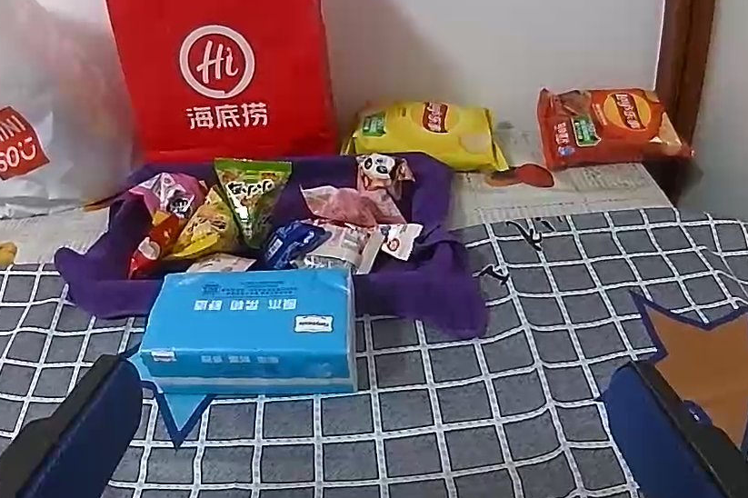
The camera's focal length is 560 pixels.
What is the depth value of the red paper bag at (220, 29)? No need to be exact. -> About 55cm
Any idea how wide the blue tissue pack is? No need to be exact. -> About 9cm
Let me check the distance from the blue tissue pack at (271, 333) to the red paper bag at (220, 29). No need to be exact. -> About 33cm
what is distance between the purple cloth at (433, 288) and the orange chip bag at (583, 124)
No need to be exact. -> About 34cm
